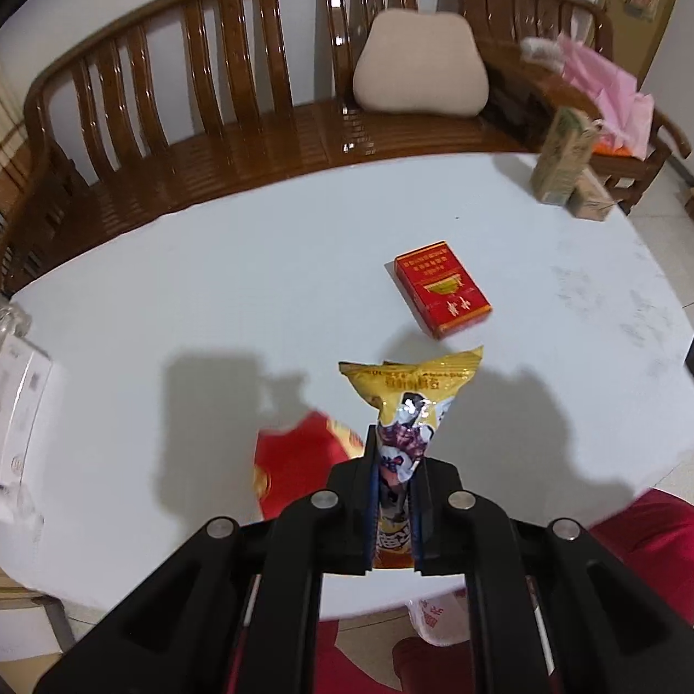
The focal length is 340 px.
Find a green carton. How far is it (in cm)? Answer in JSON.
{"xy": [563, 158], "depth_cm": 31.9}
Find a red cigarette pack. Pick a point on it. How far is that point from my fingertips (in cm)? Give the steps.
Where the fingertips would meet: pixel (392, 437), depth ≈ 13.1 cm
Red cigarette pack: pixel (443, 294), depth ≈ 30.1 cm
Forward = object depth - fingertip depth = 30.1 - 13.1 = 17.0 cm
Right of the fingertips ≈ 4.6 cm
Down from the fingertips ≈ -8.5 cm
Straight-line distance = √(forward² + right² + down²) = √(17.0² + 4.6² + (-8.5)²) = 19.6 cm
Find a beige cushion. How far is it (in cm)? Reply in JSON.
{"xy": [421, 64], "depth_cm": 73.8}
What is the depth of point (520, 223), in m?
0.374
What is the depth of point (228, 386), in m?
0.279
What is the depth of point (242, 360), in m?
0.290
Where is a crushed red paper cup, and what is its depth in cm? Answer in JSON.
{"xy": [298, 464], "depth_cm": 23.3}
